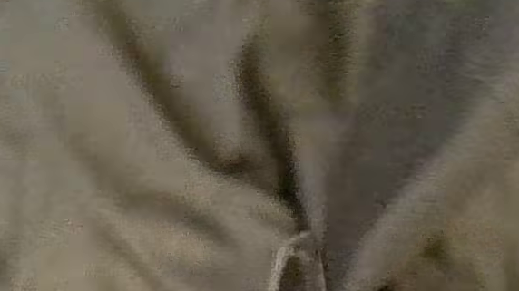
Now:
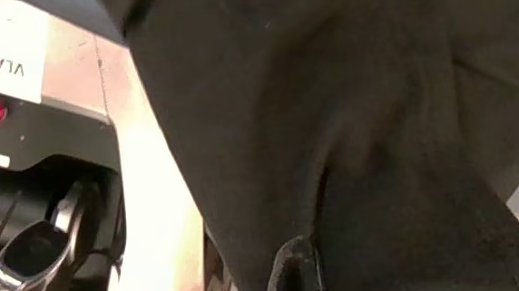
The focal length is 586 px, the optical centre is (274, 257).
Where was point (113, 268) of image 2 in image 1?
out of view
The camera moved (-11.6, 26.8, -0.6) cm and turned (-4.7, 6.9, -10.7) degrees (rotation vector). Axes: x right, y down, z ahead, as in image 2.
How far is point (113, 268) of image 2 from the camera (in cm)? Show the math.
In image 1: out of view, so can't triangulate
Depth by eye ≈ 63.8 cm
